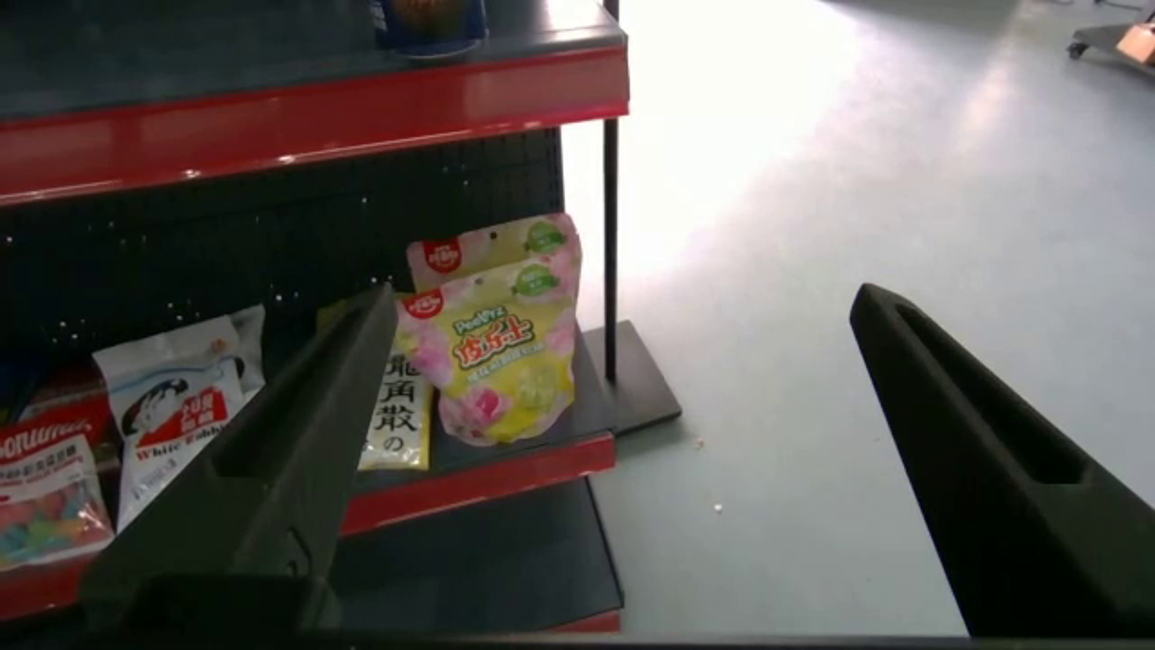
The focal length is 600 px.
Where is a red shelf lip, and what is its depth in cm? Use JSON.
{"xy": [105, 150], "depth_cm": 31.2}
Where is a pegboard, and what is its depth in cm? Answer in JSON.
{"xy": [134, 262], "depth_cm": 72.3}
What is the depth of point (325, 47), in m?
0.354
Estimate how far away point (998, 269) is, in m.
1.712
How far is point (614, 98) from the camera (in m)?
0.364
